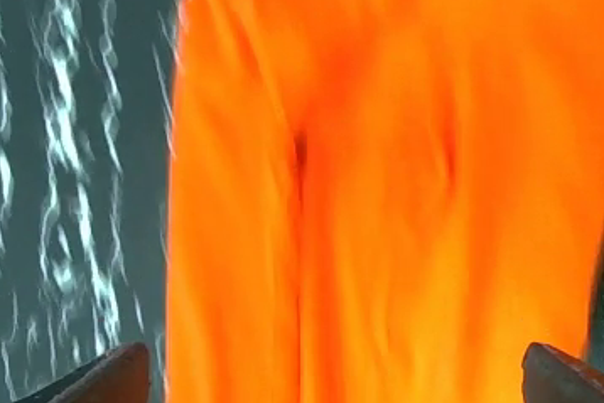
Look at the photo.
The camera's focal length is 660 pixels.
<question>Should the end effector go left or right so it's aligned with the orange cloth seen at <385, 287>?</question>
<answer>right</answer>
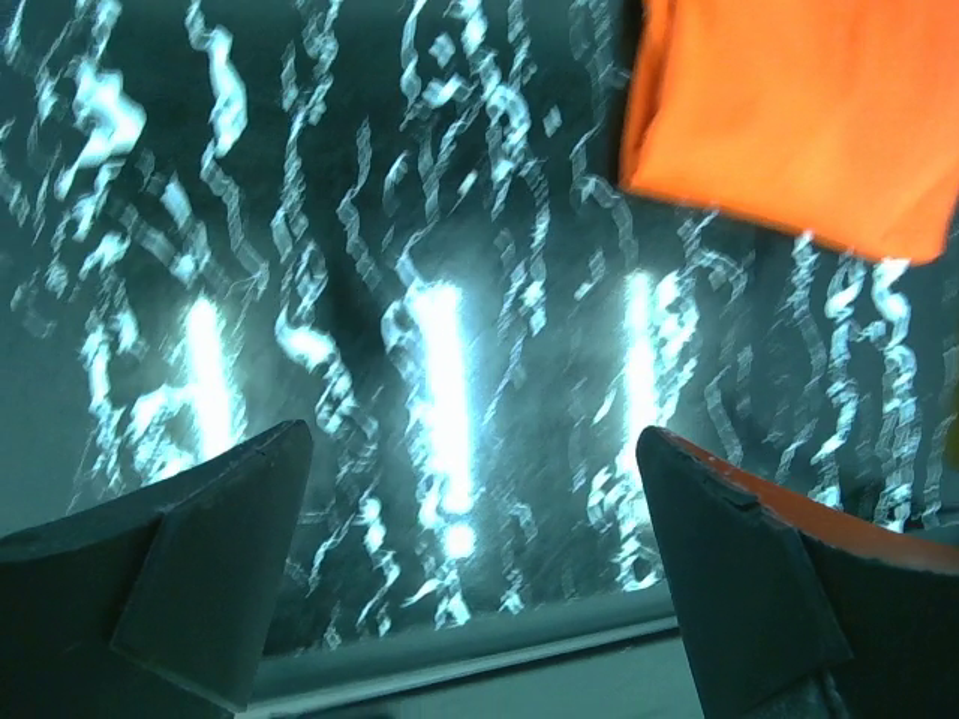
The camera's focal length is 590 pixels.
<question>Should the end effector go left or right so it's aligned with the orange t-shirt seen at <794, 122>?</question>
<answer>right</answer>
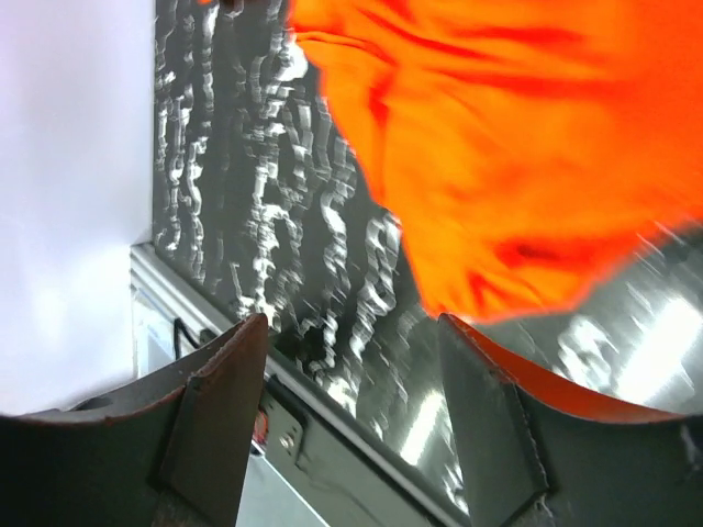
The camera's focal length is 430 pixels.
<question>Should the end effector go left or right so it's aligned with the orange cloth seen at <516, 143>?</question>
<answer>right</answer>
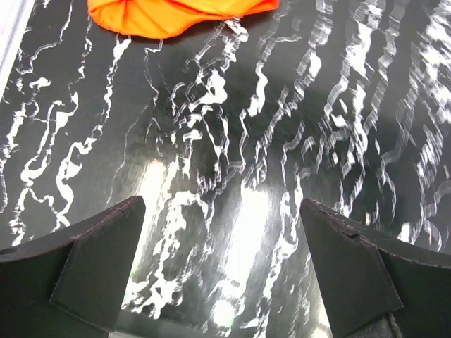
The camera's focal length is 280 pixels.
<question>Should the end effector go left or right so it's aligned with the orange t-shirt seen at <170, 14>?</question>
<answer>left</answer>
